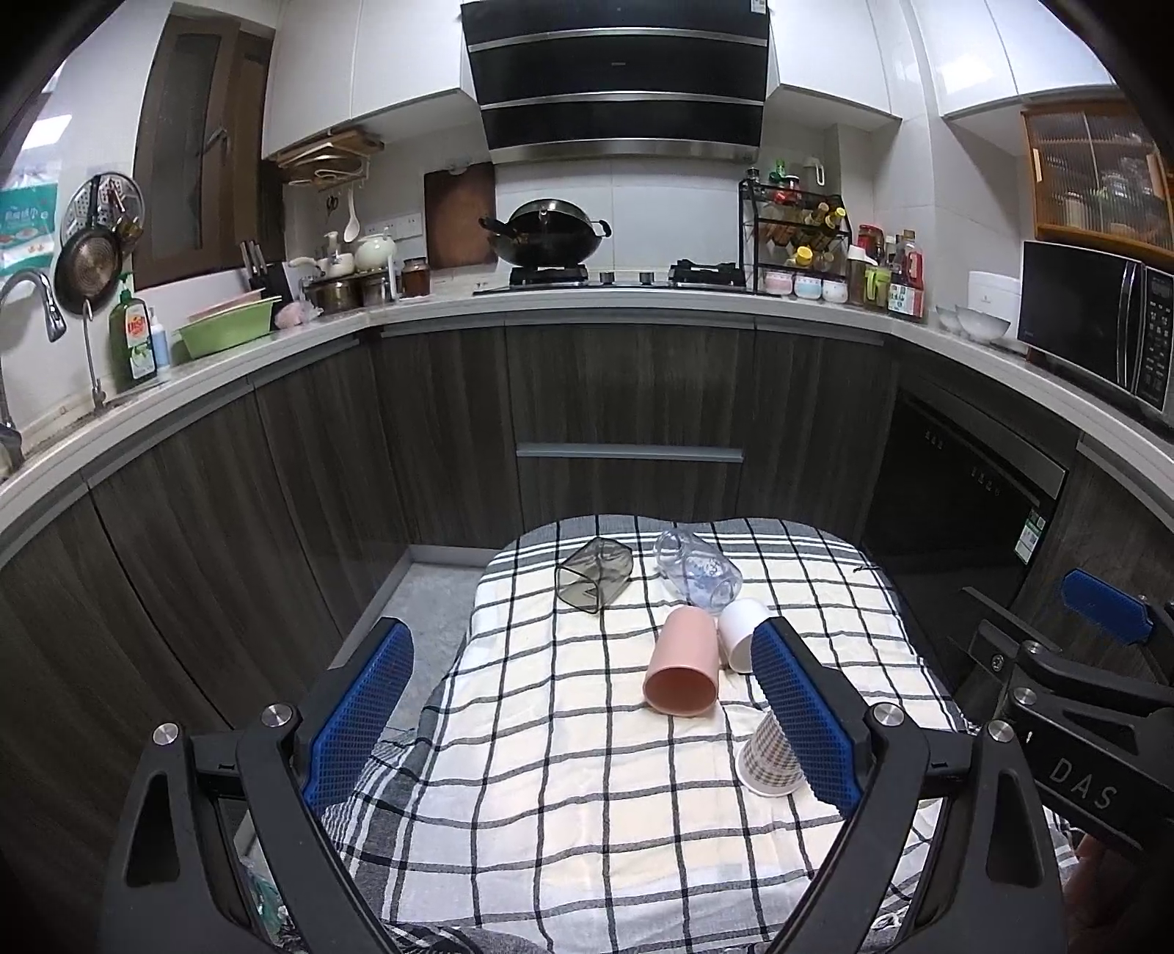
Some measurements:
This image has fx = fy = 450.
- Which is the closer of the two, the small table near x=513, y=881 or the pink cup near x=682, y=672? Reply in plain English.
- The small table is nearer the lens.
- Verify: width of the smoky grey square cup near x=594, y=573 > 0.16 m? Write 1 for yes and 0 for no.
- 0
